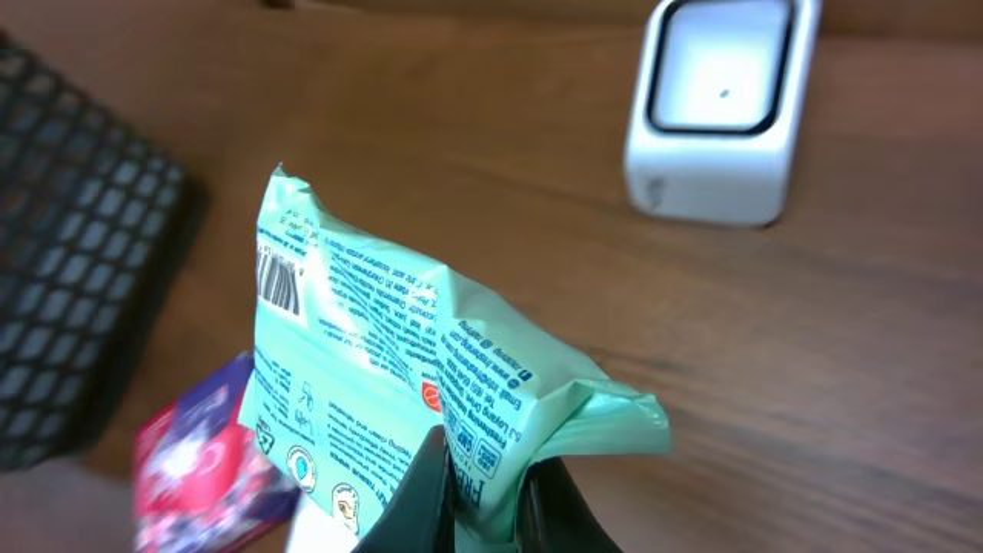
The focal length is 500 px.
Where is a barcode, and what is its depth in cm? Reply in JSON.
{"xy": [274, 269], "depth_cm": 13.2}
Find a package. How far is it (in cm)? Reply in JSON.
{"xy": [397, 351], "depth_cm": 9.7}
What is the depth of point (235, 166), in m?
0.61
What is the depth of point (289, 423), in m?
0.13
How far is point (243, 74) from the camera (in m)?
0.69
